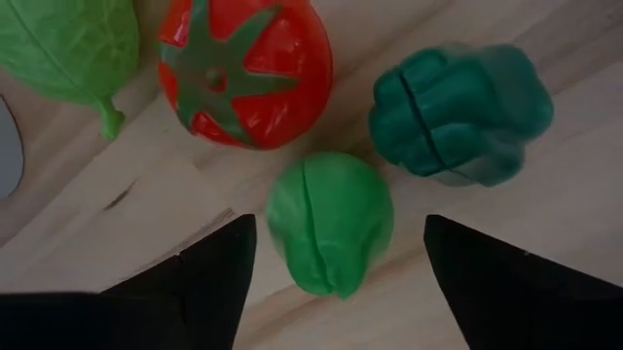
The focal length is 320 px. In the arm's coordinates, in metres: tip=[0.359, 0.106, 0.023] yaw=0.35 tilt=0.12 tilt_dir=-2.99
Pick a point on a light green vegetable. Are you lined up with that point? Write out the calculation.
Light green vegetable: at (331, 233)
Going straight down, the gripper lands at: (342, 232)
Error right in the picture ≈ -0.002 m
Error up in the picture ≈ 0.008 m
Picture right, in the arm's axes = (cos(yaw), sin(yaw)) = (cos(0.35), sin(0.35)) = (0.939, 0.343)
Picture up, in the arm's axes = (-sin(yaw), cos(yaw)) = (-0.343, 0.939)
Move = error right · picture right + error up · picture up = -0.002 · (0.939, 0.343) + 0.008 · (-0.343, 0.939) = (-0.005, 0.007) m
New position = tip + move = (0.359, 0.106) + (-0.005, 0.007) = (0.354, 0.113) m
Length of the move = √((-0.005)² + 0.007²) = 0.009 m
Lined up (within 0.02 m)? 0.009 < 0.02, so yes
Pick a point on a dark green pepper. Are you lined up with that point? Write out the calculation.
Dark green pepper: at (458, 111)
Going straight down, the gripper lands at: (342, 232)
Error right in the picture ≈ 0.027 m
Error up in the picture ≈ 0.044 m
Picture right, in the arm's axes = (cos(yaw), sin(yaw)) = (cos(0.35), sin(0.35)) = (0.939, 0.343)
Picture up, in the arm's axes = (-sin(yaw), cos(yaw)) = (-0.343, 0.939)
Move = error right · picture right + error up · picture up = 0.027 · (0.939, 0.343) + 0.044 · (-0.343, 0.939) = (0.010, 0.051) m
New position = tip + move = (0.359, 0.106) + (0.010, 0.051) = (0.369, 0.157) m
Length of the move = √(0.010² + 0.051²) = 0.052 m
Lined up (within 0.02 m)? 0.052 ≥ 0.02, so no
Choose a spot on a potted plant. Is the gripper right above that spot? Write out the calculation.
Potted plant: at (67, 44)
Going straight down, the gripper lands at: (342, 232)
Error right in the picture ≈ -0.083 m
Error up in the picture ≈ 0.062 m
Picture right, in the arm's axes = (cos(yaw), sin(yaw)) = (cos(0.35), sin(0.35)) = (0.939, 0.343)
Picture up, in the arm's axes = (-sin(yaw), cos(yaw)) = (-0.343, 0.939)
Move = error right · picture right + error up · picture up = -0.083 · (0.939, 0.343) + 0.062 · (-0.343, 0.939) = (-0.099, 0.030) m
New position = tip + move = (0.359, 0.106) + (-0.099, 0.030) = (0.260, 0.136) m
Length of the move = √((-0.099)² + 0.030²) = 0.103 m
Lined up (within 0.02 m)? 0.103 ≥ 0.02, so no
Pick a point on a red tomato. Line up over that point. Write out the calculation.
Red tomato: at (243, 72)
Going straight down, the gripper lands at: (342, 232)
Error right in the picture ≈ -0.025 m
Error up in the picture ≈ 0.053 m
Picture right, in the arm's axes = (cos(yaw), sin(yaw)) = (cos(0.35), sin(0.35)) = (0.939, 0.343)
Picture up, in the arm's axes = (-sin(yaw), cos(yaw)) = (-0.343, 0.939)
Move = error right · picture right + error up · picture up = -0.025 · (0.939, 0.343) + 0.053 · (-0.343, 0.939) = (-0.042, 0.041) m
New position = tip + move = (0.359, 0.106) + (-0.042, 0.041) = (0.317, 0.147) m
Length of the move = √((-0.042)² + 0.041²) = 0.059 m
Already lined up (within 0.02 m)? 0.059 ≥ 0.02, so no
